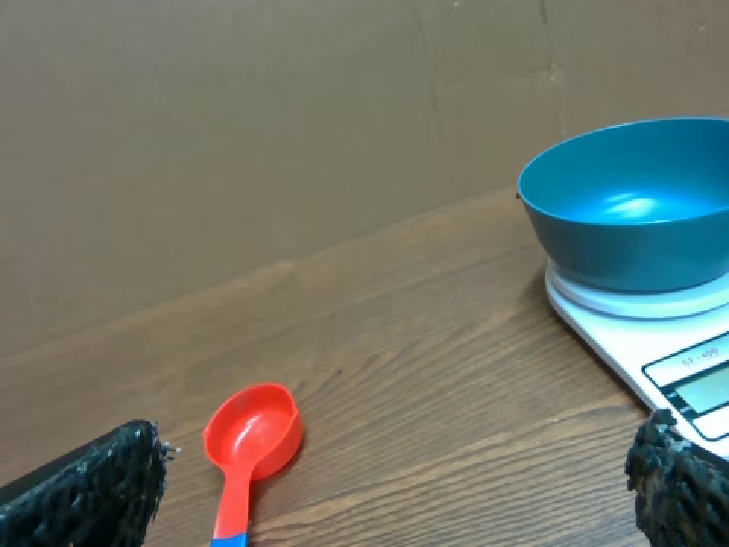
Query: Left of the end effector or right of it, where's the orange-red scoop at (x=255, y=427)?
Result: Measured against the claw, the orange-red scoop at (x=255, y=427) lies left.
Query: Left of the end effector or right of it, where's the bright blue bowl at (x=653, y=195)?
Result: Measured against the claw, the bright blue bowl at (x=653, y=195) lies right.
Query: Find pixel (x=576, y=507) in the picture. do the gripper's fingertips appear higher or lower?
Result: In the picture, the gripper's fingertips appear higher than pixel (x=576, y=507).
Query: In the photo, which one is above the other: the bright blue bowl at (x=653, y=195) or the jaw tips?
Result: In the photo, the bright blue bowl at (x=653, y=195) is above the jaw tips.
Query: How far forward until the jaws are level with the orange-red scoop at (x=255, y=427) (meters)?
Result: The gripper's remaining advance to be level with the orange-red scoop at (x=255, y=427) is 0.193m.
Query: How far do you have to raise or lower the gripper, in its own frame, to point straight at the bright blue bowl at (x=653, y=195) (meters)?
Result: The TCP, moving up or down in the tool frame to center on the bright blue bowl at (x=653, y=195), needs to go 0.046m down.
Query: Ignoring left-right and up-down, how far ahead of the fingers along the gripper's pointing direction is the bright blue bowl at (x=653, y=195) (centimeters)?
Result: The axial distance from the jaws to the bright blue bowl at (x=653, y=195) is 31.9cm.
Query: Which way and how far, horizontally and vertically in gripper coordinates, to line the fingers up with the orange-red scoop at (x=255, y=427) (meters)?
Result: To center the orange-red scoop at (x=255, y=427) on the tool axis, the gripper moves 0.104m left and 0.177m down.
